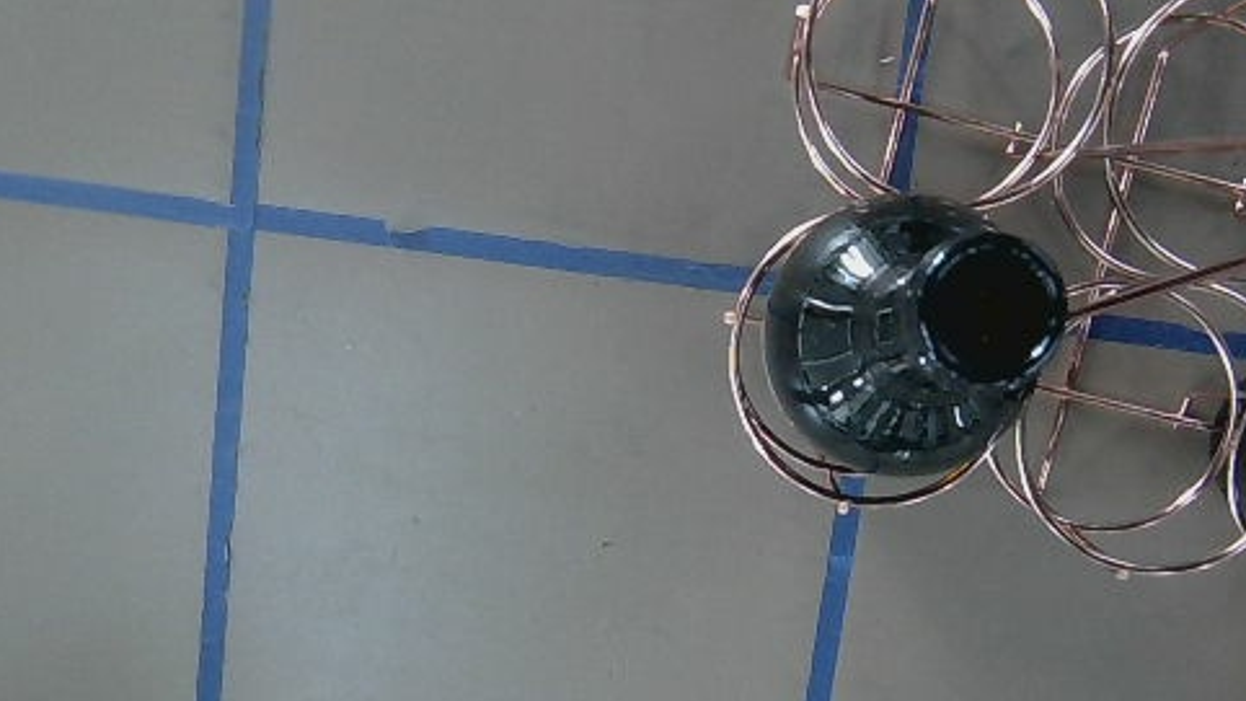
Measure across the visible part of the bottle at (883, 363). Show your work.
Real size ≈ 6.9 cm
Opposite edges: (830, 456), (972, 212)
Apparent size = √((972 - 830)² + (456 - 212)²) = 282 px
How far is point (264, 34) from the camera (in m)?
0.442
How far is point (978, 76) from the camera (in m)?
0.442
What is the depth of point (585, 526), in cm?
47.1
